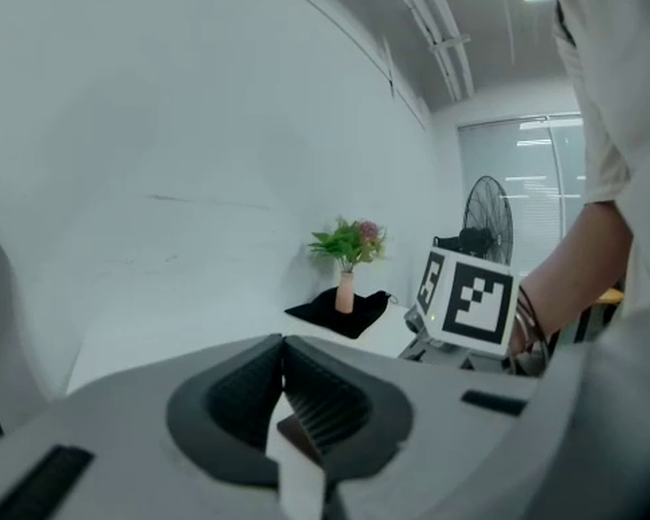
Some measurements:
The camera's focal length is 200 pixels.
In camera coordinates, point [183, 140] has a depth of 331 mm.
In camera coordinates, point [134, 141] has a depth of 253 mm.
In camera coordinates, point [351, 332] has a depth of 506 mm.
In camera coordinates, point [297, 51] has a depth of 533 mm.
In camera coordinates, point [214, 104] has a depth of 363 mm.
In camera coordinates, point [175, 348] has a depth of 378 mm.
